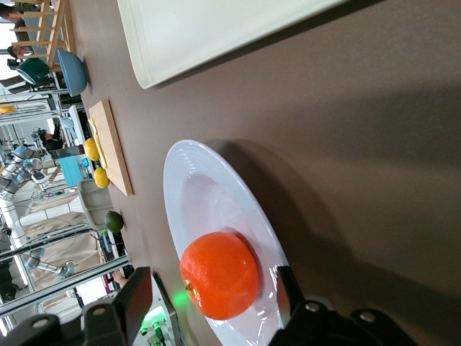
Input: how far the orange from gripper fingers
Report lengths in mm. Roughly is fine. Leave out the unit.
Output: 62
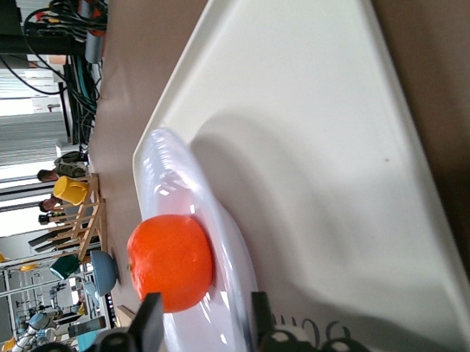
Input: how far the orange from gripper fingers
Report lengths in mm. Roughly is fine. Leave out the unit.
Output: 64
